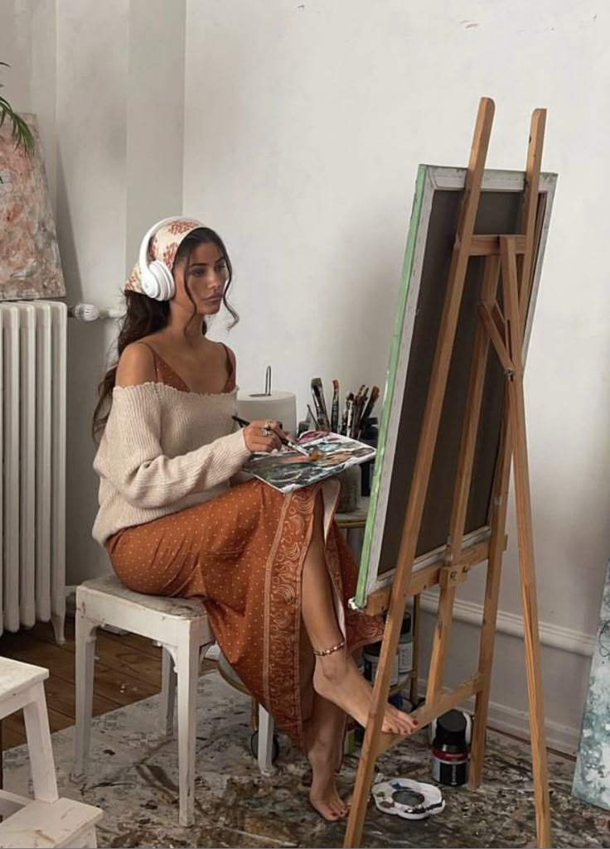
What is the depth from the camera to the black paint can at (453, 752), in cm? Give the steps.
Edge pixels: (453, 709), (447, 786)
True size across the view ≈ 17.1 cm
Size in the image = √((453 - 447)² + (786 - 709)²) = 77 px
Focal length ≈ 1160 px
Depth = focal length · true size / size in the image = 1160 · 17.1 / 77 = 257.6 cm
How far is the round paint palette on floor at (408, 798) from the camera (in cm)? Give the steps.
Edge pixels: (371, 790), (444, 808)
True size across the view ≈ 15.9 cm
Size in the image = √((444 - 371)² + (808 - 790)²) = 75 px
Depth = focal length · true size / size in the image = 1160 · 15.9 / 75 = 245.9 cm
